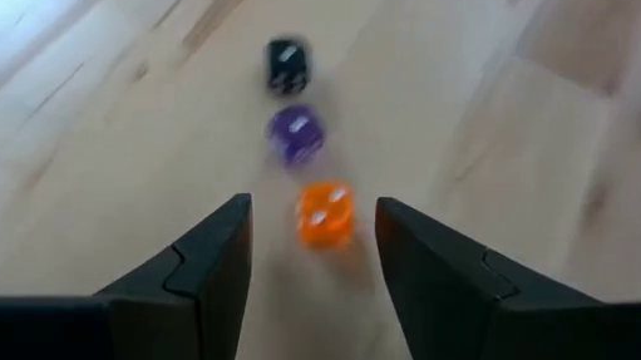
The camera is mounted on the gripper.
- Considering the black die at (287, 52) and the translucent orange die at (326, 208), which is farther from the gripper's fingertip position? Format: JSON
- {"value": "black die"}
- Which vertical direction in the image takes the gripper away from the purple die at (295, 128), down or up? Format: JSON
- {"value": "down"}
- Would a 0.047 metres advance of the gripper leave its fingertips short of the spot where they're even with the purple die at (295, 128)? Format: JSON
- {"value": false}
